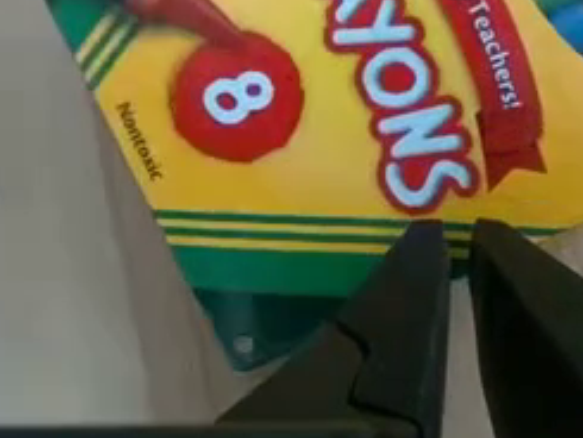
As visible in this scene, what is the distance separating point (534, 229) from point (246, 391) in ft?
0.138

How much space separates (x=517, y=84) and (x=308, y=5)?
0.093ft

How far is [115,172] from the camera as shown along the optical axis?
11.3 cm

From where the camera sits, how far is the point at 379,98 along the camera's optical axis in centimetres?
9.9

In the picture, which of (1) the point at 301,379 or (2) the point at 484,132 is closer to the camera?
(1) the point at 301,379

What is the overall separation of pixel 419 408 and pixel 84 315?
0.060 meters

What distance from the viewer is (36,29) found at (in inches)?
4.90

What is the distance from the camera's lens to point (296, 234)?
0.101m

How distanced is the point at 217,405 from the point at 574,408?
5.3 cm

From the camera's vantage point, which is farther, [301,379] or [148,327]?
[148,327]

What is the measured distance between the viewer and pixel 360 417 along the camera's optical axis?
6.1 cm

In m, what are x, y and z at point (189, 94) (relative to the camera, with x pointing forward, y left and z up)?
(0.102, 0.013, 0.016)

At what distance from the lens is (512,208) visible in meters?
0.097

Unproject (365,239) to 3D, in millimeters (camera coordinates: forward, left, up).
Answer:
(100, -10, -2)

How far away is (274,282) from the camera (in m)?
0.101

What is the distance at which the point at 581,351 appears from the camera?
0.221ft

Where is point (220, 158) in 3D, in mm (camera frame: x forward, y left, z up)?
(102, 9, 8)

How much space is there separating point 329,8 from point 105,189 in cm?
4.0

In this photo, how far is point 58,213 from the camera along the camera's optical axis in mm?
115

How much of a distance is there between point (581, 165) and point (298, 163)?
0.117 feet
